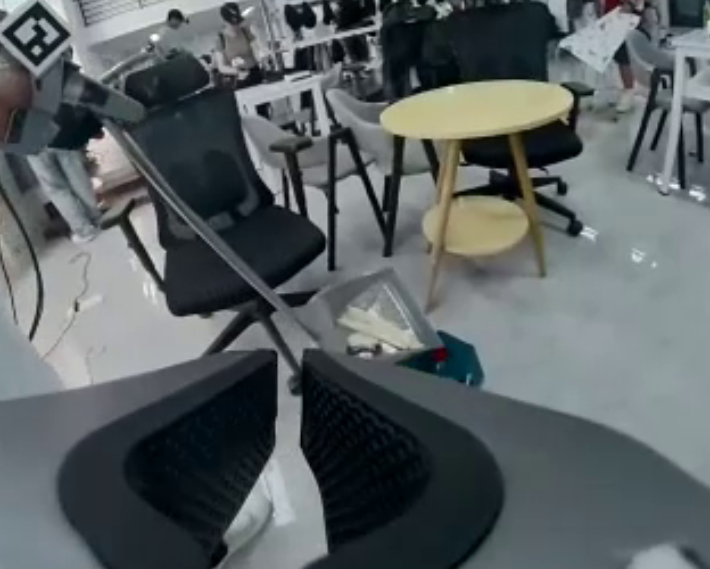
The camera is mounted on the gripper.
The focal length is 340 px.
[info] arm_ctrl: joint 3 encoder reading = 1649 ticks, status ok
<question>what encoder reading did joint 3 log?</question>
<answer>1649 ticks</answer>
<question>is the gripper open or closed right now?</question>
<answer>slightly open</answer>
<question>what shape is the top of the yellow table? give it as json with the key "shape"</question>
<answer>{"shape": "round"}</answer>
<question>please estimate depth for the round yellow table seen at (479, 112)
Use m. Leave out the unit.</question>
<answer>0.87</answer>
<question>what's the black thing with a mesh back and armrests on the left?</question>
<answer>an office chair</answer>
